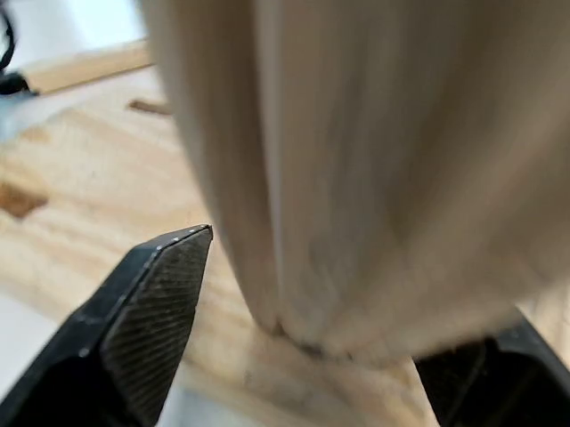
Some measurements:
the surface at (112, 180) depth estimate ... 0.146 metres.
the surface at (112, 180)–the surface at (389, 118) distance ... 0.156 metres.
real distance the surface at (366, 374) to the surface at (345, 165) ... 0.072 metres.
